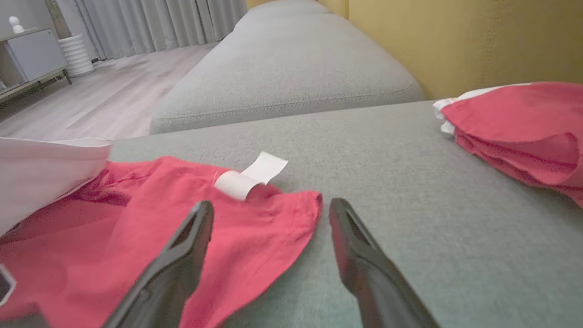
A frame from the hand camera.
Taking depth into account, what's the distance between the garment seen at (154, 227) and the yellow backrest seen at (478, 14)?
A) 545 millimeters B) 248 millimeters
A

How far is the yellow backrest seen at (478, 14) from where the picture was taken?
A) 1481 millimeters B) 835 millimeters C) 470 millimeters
C

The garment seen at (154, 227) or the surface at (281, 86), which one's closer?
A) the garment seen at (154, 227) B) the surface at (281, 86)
A

